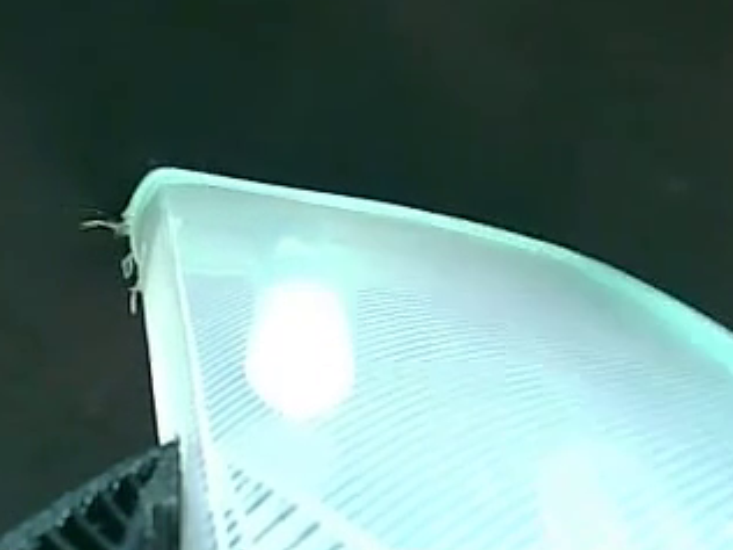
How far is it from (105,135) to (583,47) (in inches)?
5.56

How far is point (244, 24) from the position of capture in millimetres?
297

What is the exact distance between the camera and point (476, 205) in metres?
0.303

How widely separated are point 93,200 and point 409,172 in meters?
0.089

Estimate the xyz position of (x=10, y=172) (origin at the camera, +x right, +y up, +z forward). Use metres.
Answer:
(-0.096, 0.028, 0.276)

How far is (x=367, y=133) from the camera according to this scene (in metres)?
0.300

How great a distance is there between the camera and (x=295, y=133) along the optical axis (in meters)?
0.295

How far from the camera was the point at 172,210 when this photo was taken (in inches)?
9.55

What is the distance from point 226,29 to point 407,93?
5.5 centimetres

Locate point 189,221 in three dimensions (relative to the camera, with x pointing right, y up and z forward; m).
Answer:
(-0.041, 0.012, 0.238)

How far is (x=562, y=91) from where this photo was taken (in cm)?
31.4

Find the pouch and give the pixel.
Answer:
(518,444)

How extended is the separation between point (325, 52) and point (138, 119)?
0.057 m

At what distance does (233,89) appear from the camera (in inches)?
11.54

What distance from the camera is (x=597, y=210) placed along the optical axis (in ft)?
1.019
